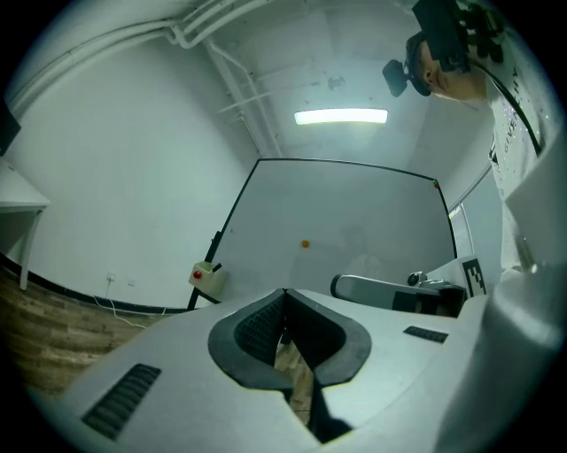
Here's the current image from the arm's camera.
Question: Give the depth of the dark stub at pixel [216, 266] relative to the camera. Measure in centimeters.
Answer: Looks like 50.5cm.

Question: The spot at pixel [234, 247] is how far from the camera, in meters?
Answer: About 0.647m from the camera.

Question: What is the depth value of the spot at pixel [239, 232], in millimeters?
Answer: Roughly 679mm.

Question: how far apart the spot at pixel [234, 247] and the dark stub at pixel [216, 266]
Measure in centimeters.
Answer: Estimated: 15.7cm.

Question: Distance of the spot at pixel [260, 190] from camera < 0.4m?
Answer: no

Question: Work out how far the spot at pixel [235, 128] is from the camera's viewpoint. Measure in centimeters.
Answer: It's about 207.4cm away.

